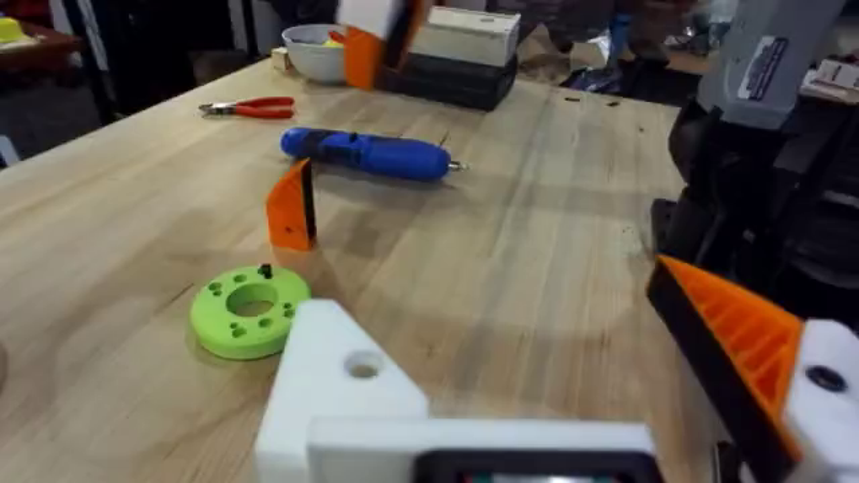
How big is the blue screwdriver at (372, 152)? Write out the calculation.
Real size ≈ 22.3 cm
Edges: (282, 140), (464, 166)
Apparent size = √((464 − 282)² + (166 − 140)²) = 184 px
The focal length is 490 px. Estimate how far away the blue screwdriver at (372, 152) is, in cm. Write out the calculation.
Distance from the camera = focal length × real size ÷ apparent size = 490 × 22.3 ÷ 184 = 59.4 cm
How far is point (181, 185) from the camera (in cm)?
54.2
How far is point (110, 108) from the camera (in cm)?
226.4
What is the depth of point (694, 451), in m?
0.318
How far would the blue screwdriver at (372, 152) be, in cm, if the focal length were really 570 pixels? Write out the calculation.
Distance from the camera = focal length × real size ÷ apparent size = 570 × 22.3 ÷ 184 = 69.1 cm
